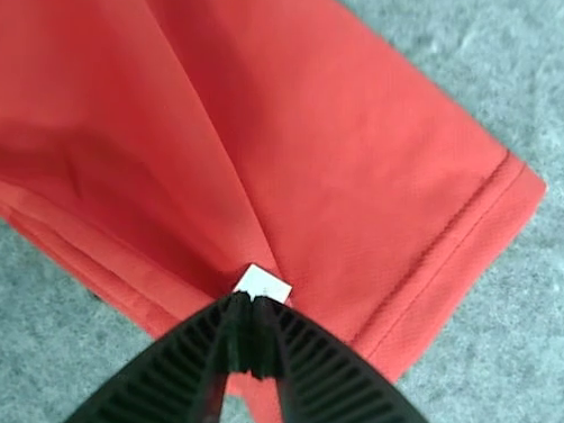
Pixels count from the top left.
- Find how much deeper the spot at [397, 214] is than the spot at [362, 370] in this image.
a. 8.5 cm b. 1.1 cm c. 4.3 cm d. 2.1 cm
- a. 8.5 cm
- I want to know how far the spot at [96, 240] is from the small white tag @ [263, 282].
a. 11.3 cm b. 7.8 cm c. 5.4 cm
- c. 5.4 cm
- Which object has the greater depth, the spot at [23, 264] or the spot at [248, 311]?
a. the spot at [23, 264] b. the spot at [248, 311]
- a. the spot at [23, 264]
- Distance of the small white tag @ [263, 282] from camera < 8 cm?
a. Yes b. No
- b. No
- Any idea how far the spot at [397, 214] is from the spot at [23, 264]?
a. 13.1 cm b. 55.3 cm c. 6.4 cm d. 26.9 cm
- a. 13.1 cm
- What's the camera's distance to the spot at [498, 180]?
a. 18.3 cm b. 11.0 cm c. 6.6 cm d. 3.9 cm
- a. 18.3 cm
